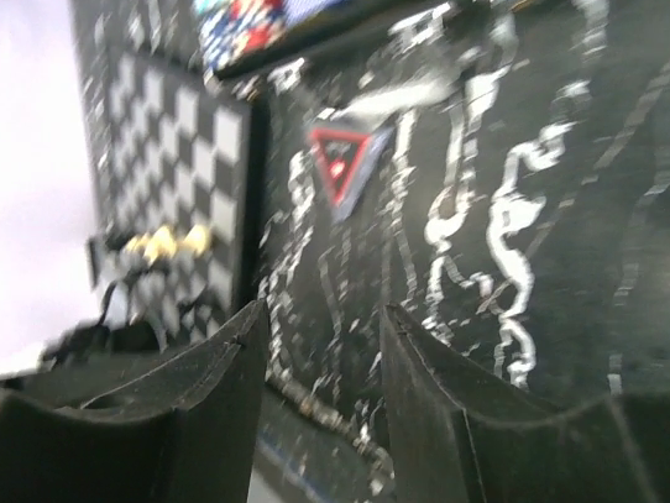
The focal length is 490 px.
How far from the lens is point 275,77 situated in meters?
0.30

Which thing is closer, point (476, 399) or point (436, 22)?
point (476, 399)

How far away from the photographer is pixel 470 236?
0.26m

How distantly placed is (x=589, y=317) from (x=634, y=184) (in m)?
0.06

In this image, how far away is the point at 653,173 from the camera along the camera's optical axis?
0.19 metres

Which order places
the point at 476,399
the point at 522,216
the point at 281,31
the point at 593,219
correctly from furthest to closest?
the point at 281,31, the point at 522,216, the point at 593,219, the point at 476,399

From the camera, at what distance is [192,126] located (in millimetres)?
428

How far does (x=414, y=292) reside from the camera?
0.30 meters

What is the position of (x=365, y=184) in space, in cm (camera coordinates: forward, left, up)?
(31.0, -1.9, 4.3)

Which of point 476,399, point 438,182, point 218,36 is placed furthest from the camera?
point 218,36

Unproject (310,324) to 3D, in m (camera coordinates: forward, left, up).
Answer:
(0.390, 0.019, -0.058)

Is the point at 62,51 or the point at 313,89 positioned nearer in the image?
the point at 313,89

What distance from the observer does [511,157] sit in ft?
0.76

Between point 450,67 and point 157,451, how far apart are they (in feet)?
0.72

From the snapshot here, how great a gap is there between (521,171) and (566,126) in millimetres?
28

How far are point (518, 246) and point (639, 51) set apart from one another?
9.6 cm

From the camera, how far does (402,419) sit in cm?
10.8

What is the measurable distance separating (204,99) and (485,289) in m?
0.28

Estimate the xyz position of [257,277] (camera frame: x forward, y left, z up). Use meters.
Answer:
(0.438, 0.070, -0.023)

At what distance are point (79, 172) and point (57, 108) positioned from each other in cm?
10.7

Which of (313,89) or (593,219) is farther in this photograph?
(313,89)

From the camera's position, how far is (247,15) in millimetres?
289

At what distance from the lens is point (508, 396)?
0.250 ft
